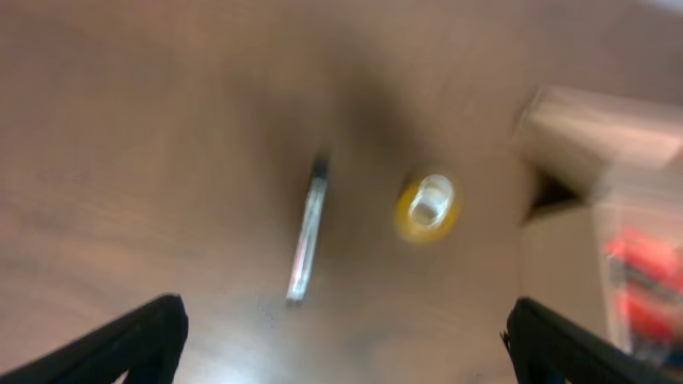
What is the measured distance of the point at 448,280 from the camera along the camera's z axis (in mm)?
332

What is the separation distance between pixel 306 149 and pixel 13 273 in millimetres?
272

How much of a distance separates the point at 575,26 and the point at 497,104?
152mm

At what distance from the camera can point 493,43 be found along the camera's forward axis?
391mm

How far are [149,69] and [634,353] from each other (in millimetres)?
548

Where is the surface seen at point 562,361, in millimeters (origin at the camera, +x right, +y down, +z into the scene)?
(46, 36, 73)

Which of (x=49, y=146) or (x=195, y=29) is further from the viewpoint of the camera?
(x=195, y=29)

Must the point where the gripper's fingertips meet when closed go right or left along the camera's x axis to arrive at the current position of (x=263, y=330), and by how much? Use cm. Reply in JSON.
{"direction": "left", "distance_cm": 7.1}

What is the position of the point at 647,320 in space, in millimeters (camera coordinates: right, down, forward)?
(302, 127, 342)

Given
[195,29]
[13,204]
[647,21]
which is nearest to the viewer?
[13,204]

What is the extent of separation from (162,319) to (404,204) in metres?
0.275

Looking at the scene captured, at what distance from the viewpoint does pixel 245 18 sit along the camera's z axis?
0.363 metres

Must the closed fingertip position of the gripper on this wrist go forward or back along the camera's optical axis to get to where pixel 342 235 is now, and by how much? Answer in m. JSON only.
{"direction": "forward", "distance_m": 0.234}

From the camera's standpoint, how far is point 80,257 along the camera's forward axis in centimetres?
29.9

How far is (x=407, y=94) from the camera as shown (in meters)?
0.366

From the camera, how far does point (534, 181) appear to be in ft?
1.189

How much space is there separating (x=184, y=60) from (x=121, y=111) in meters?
0.078

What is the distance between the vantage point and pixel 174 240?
0.311m

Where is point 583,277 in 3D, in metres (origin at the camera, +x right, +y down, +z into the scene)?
(0.176, 0.062, 0.253)

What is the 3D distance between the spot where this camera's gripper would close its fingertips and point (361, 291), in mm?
233

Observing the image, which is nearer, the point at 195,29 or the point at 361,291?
the point at 361,291

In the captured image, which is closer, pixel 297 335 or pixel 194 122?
pixel 297 335

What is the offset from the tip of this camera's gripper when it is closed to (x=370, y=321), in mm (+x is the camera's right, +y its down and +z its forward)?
(25, 84, 221)

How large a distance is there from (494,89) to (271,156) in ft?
0.827

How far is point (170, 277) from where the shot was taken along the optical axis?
30.4cm

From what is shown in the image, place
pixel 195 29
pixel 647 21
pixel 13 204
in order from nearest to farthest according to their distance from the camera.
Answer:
pixel 13 204 < pixel 195 29 < pixel 647 21

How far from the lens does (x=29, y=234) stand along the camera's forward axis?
297 millimetres
